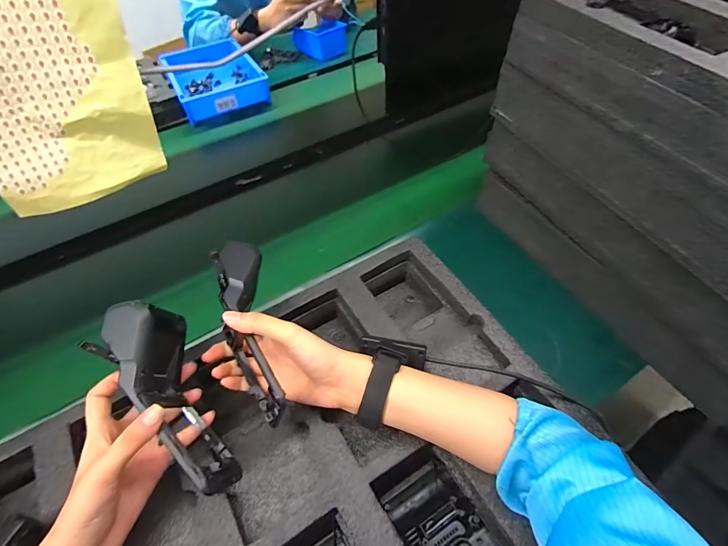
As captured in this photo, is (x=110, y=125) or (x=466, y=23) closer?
(x=110, y=125)

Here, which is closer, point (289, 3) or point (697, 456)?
point (697, 456)

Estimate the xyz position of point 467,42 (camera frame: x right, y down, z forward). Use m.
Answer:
(0.220, -0.489, 0.813)

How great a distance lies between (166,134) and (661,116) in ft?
3.186

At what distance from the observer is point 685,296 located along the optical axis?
16.49 inches

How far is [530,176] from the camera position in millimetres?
536

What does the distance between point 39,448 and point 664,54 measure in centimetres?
69.1

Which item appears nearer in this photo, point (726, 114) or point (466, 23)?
point (726, 114)

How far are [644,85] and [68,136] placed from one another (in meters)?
0.508

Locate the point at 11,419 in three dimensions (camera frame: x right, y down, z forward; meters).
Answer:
(-0.469, 0.195, 0.509)

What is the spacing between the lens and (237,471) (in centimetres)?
34.5

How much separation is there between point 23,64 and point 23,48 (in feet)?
0.036

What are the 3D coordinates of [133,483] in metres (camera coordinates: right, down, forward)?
(-0.203, 0.185, 0.336)

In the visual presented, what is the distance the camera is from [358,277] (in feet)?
1.621

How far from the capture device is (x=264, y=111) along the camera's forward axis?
97.0cm

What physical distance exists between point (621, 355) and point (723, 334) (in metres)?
0.115

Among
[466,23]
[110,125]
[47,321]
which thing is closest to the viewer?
[110,125]

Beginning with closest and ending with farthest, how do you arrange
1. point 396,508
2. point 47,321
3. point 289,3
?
point 396,508 → point 47,321 → point 289,3

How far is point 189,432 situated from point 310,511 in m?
0.136

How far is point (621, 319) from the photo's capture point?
496mm

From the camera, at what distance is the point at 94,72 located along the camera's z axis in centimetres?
28.4

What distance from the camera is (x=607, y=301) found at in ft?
1.661

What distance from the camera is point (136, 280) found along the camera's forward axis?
2.384ft
